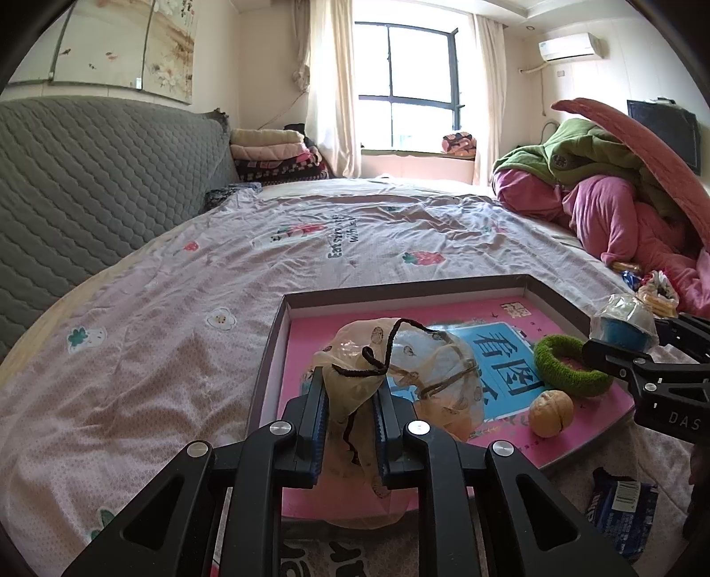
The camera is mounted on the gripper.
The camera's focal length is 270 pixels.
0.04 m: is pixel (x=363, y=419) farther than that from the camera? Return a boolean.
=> True
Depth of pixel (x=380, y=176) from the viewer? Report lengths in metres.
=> 2.440 m.
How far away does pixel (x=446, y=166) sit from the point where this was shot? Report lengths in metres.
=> 2.580 m.
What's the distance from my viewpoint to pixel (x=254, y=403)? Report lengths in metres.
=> 0.154 m.
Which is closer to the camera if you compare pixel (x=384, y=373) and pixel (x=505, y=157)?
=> Pixel (x=384, y=373).
